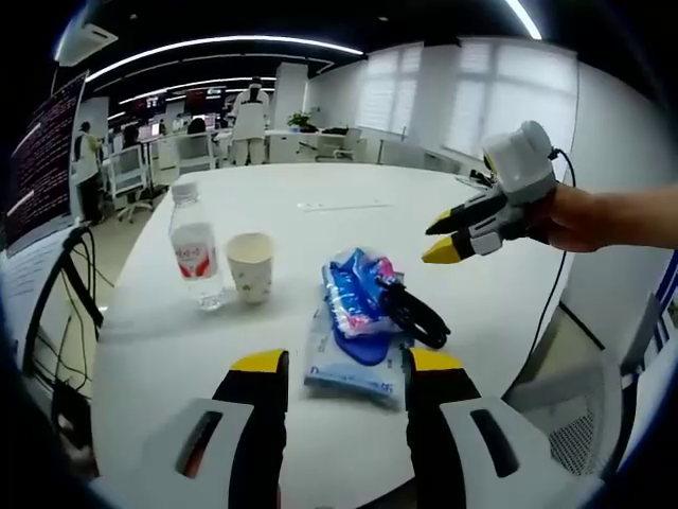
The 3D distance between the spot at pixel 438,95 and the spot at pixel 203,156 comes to 10.1 ft.
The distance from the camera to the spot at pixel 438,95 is 7.9 ft.
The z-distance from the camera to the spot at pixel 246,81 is 13.9 ft.
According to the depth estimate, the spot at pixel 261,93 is 6.6 ft from the camera.
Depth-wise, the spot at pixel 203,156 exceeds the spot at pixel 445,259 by 5.3 ft.
